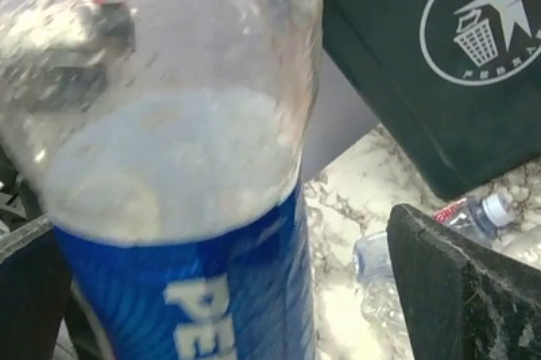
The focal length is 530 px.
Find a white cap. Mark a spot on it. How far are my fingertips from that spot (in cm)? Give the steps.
Where the fingertips would meet: pixel (231, 217), depth ≈ 14.9 cm
White cap: pixel (498, 204), depth ≈ 52.9 cm
Ahead = object depth - fingertip depth = 52.9 - 14.9 = 38.0 cm
Right of the fingertips ≈ 25.3 cm
Down from the fingertips ≈ 3.7 cm
Total distance = √(ahead² + right² + down²) = √(38.0² + 25.3² + 3.7²) = 45.8 cm
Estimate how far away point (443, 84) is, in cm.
52.9
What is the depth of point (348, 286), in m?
0.630
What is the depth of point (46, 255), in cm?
12.6
